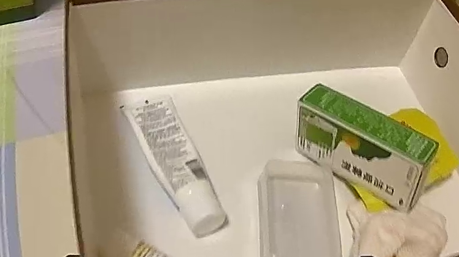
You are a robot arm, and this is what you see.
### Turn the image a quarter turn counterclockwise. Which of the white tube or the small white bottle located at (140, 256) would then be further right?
the small white bottle

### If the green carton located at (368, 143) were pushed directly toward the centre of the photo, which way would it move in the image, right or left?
left

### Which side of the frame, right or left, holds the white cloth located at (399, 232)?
right

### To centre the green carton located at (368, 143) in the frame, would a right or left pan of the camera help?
right

